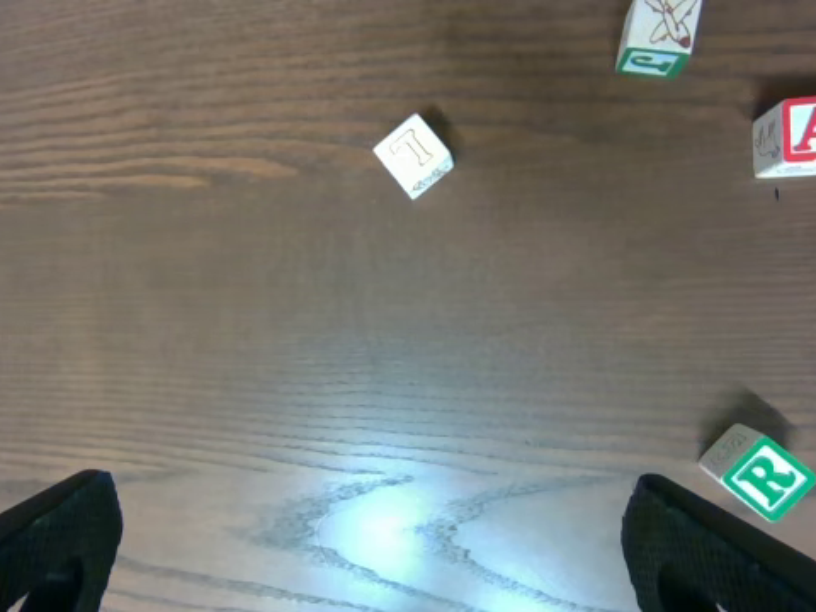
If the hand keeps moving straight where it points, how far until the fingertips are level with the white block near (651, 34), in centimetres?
22.4

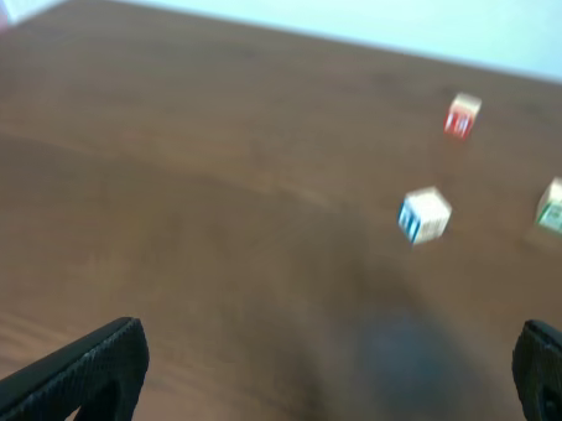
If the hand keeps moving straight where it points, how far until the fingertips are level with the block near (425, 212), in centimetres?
22.2

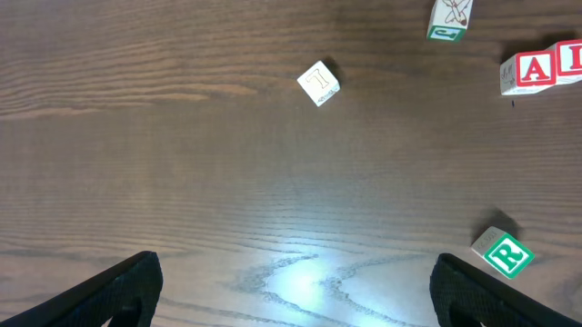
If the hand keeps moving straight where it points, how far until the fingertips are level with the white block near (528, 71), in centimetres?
18.6

